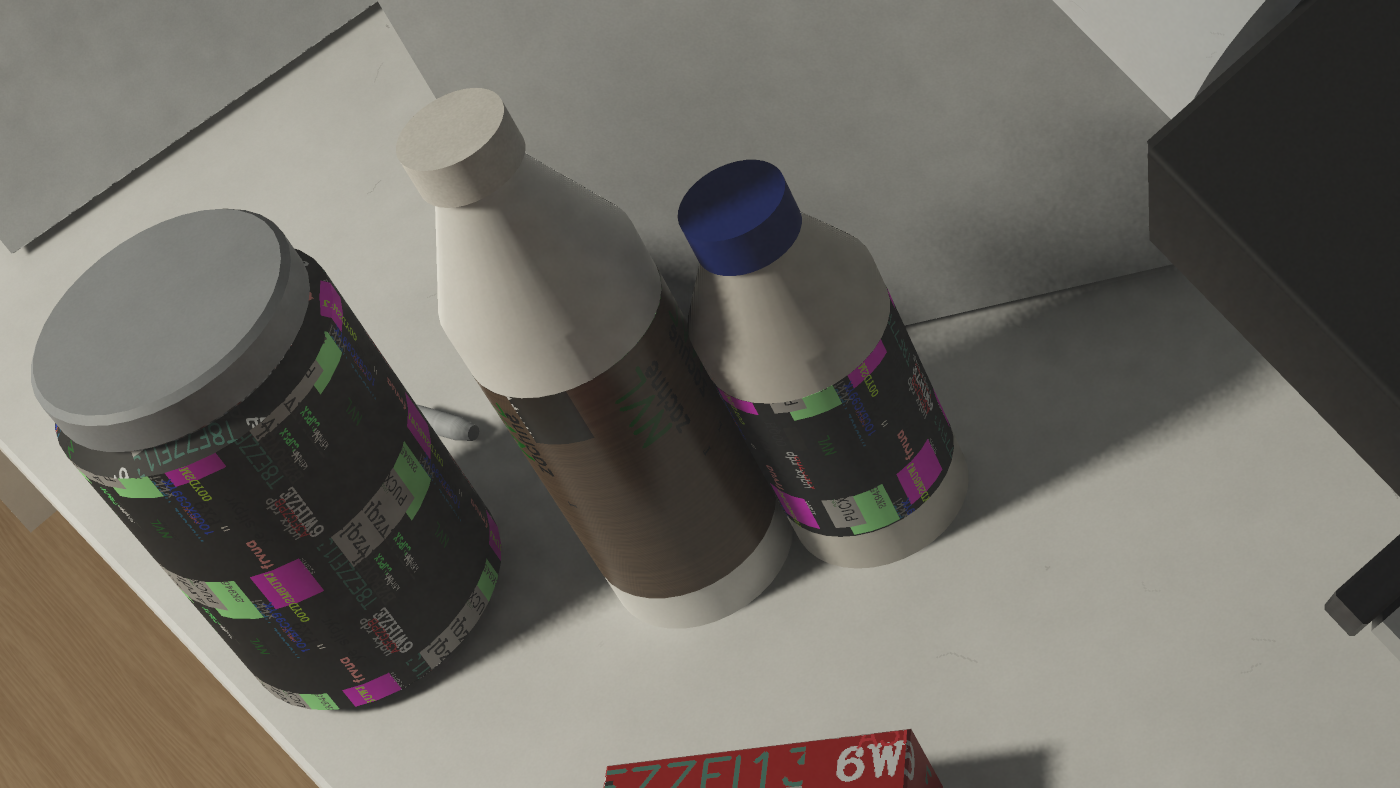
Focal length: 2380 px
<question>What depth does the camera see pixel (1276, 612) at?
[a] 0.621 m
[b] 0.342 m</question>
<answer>a</answer>
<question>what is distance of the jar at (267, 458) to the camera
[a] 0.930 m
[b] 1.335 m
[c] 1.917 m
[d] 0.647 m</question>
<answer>d</answer>
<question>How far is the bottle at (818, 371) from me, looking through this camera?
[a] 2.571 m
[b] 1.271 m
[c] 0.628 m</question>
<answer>c</answer>
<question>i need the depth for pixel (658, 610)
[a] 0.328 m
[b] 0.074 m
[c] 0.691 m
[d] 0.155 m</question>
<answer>c</answer>
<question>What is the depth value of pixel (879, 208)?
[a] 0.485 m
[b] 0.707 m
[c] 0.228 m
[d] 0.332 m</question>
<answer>b</answer>
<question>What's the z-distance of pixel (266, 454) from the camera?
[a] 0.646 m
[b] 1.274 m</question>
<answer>a</answer>
